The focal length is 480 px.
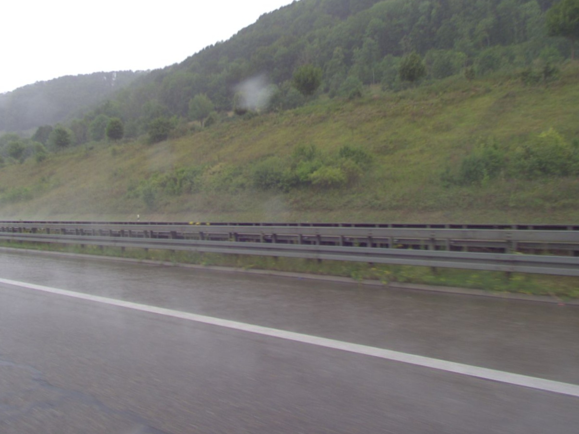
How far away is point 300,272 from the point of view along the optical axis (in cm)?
1166

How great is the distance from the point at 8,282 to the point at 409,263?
899 cm

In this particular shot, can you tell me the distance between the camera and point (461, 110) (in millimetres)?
48701

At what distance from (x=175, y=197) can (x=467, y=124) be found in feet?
98.5

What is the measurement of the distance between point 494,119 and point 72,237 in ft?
125

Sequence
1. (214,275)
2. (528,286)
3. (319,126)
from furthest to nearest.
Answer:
(319,126)
(214,275)
(528,286)

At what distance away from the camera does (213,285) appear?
13.1 meters

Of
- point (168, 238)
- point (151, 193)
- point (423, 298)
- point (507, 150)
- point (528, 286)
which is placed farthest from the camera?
point (151, 193)

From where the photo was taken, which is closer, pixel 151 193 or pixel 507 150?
pixel 507 150

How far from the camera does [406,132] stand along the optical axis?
48656mm

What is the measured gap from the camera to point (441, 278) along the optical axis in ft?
32.4

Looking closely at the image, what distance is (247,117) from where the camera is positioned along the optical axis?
77165 millimetres

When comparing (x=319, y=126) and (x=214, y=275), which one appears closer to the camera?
(x=214, y=275)

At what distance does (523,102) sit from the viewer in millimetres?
46397

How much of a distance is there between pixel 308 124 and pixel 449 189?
98.7 ft

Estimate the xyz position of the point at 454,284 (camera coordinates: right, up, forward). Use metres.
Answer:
(3.13, -1.25, 9.72)

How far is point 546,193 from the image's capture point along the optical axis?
30271 mm

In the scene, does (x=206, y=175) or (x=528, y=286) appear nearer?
(x=528, y=286)

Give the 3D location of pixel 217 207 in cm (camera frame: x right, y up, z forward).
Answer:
(-689, 90, 4467)

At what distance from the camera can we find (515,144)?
38298 millimetres

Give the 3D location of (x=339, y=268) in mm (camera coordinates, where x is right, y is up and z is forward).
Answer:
(1094, -1136, 11127)

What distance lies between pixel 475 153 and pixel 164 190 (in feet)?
106

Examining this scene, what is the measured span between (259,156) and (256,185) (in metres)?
12.4
